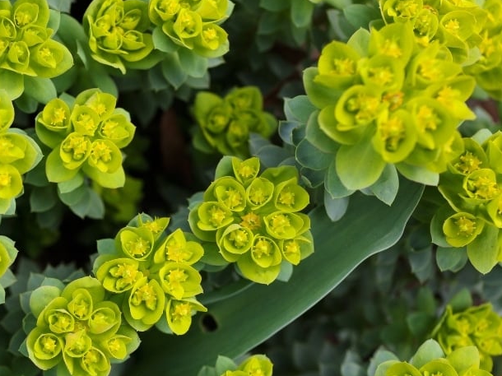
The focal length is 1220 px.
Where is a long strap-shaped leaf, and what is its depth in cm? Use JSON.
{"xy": [277, 298], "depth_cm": 47.9}
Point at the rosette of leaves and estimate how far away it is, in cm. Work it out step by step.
Position in the image: (384, 107)
Endpoints: (321, 166), (448, 48)
Size in the image = sqrt((448 - 321)^2 + (166 - 48)^2) = 173 px
True size: about 5.8 cm
Depth = focal length * true size / size in the image = 1220 * 5.8 / 173 = 40.9 cm
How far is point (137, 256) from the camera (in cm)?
44.1
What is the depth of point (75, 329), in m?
0.432
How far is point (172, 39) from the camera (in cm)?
45.7
